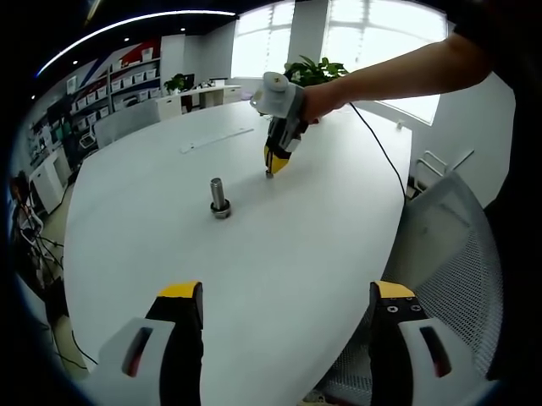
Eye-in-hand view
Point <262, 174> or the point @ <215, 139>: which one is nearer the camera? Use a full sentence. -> In the depth comparison of point <262, 174> and the point @ <215, 139>, the closer one is point <262, 174>.
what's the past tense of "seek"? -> Sought
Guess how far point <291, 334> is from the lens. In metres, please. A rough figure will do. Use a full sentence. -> Point <291, 334> sits 0.16 metres from the camera.
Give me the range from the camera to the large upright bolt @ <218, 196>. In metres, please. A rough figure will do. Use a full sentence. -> From the lens, the large upright bolt @ <218, 196> is about 0.27 metres away.
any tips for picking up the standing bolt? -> Close gently on the shaft from both sides and lift straight up so it doesn't tip over.
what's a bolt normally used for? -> It fastens parts together, usually with a nut or a threaded hole.
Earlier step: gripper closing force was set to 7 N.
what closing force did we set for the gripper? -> It was set to 7 N.
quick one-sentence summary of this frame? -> A wide-angle view of a white table in an office, with a metal bolt standing on it, a person's hand holding a white and black device with a yellow tip, and two yellow-tipped gripper parts in the foreground.
